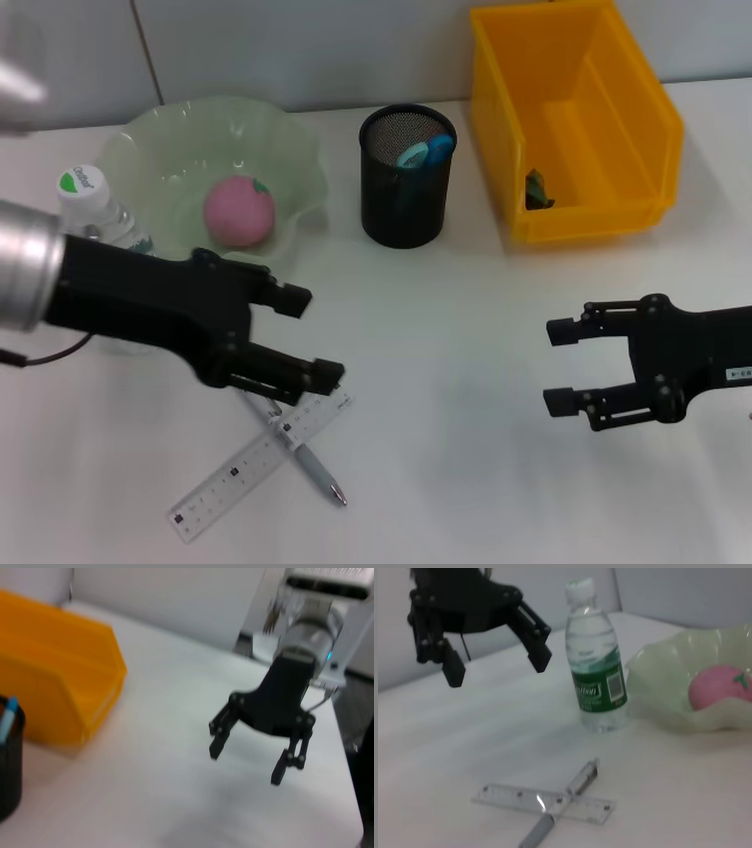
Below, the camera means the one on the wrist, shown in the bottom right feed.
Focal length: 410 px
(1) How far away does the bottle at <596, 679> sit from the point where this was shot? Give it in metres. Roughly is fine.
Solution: 0.46 metres from the camera.
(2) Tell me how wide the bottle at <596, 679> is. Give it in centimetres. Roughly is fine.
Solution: roughly 6 centimetres
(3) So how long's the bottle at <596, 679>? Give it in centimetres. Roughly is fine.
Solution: About 18 centimetres, I think.
